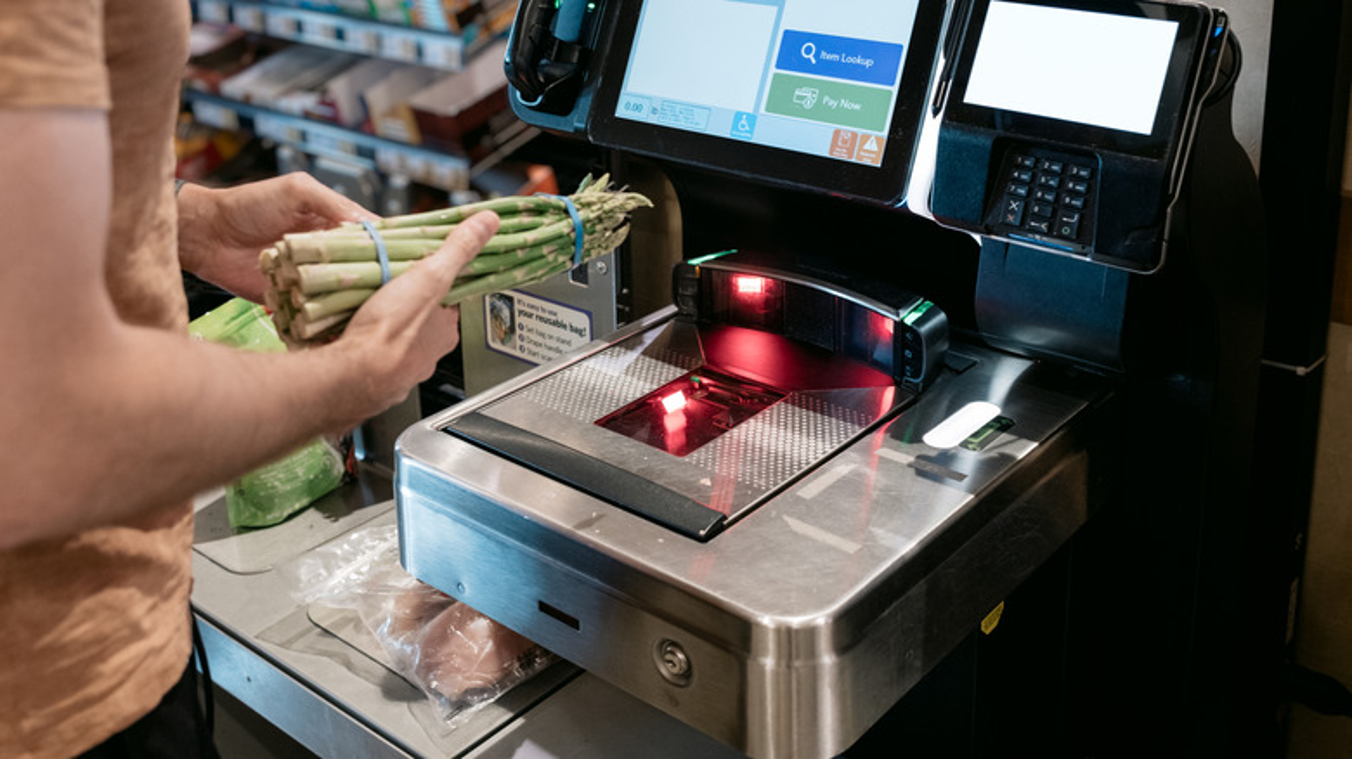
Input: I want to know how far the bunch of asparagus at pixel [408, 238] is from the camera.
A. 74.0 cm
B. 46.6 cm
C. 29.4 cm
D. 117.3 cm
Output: D
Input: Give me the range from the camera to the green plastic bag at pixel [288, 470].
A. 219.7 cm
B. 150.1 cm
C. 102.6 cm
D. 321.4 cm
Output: B
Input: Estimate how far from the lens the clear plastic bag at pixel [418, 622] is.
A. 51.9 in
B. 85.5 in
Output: A
